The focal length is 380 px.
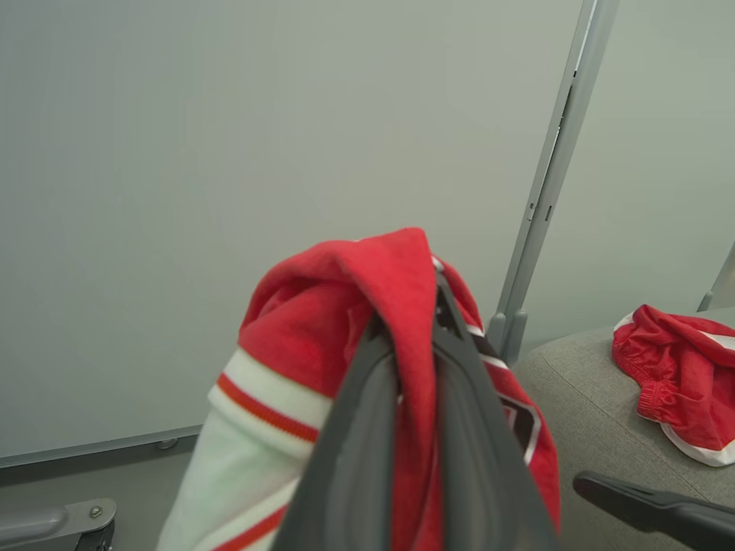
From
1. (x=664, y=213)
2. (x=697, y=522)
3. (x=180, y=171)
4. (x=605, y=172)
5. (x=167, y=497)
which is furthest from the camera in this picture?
(x=664, y=213)

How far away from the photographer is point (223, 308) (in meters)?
0.599

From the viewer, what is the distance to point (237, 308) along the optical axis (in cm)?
60.6

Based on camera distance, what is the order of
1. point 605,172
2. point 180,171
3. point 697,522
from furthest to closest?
point 605,172 → point 180,171 → point 697,522

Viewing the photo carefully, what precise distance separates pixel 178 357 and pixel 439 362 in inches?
24.35

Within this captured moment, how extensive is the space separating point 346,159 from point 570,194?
515mm

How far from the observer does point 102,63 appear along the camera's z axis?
16.42 inches

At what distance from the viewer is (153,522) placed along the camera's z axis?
1.940 feet

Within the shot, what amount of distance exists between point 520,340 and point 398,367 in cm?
91.8

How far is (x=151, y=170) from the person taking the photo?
1.582 ft

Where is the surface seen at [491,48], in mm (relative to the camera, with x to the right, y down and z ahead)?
(198, -364, 568)

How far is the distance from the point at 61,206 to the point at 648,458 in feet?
2.411

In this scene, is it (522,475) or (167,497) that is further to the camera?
(167,497)

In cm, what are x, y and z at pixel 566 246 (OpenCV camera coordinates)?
(46.9, -7.0, 83.7)

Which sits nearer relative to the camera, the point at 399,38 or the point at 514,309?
the point at 399,38

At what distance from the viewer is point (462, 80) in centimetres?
57.6

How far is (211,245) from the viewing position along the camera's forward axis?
0.550 metres

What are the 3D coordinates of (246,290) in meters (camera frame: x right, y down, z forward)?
(-0.181, 0.022, 0.598)

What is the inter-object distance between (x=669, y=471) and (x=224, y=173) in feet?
2.080

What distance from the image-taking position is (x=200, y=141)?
19.19 inches

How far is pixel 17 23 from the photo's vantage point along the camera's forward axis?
1.233 feet

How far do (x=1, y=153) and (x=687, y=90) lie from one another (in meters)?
1.225

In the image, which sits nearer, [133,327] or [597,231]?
[133,327]
